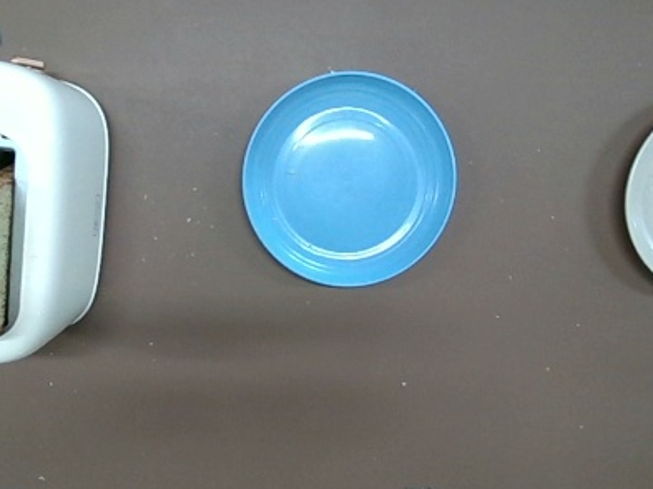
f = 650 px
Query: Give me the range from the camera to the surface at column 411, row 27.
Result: Estimated at 61.9 cm.
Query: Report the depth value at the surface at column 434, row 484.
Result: Roughly 67.5 cm.
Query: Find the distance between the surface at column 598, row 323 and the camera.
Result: About 67.6 cm from the camera.
